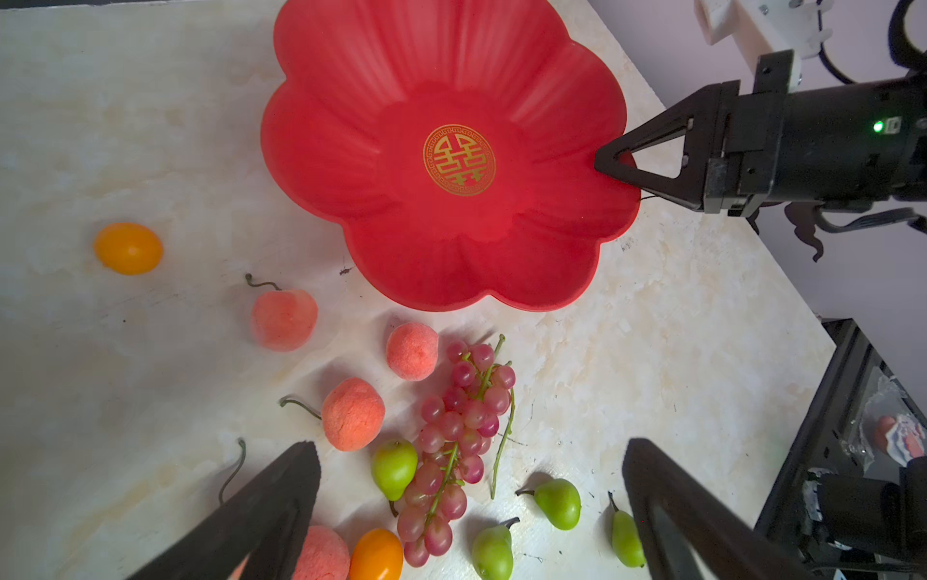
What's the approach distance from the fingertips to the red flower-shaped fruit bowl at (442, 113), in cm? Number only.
23.2
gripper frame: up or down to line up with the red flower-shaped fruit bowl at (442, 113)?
up
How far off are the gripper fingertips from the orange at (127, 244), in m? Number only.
0.254
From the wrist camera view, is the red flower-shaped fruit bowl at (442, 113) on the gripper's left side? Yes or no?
Yes
